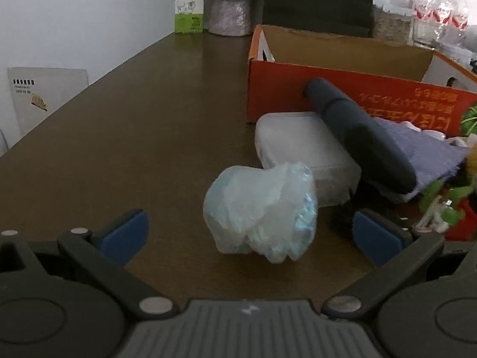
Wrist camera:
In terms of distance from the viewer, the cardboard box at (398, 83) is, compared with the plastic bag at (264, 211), farther.
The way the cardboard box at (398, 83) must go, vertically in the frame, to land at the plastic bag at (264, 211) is down.
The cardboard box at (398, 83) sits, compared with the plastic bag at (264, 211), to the right in the photo.
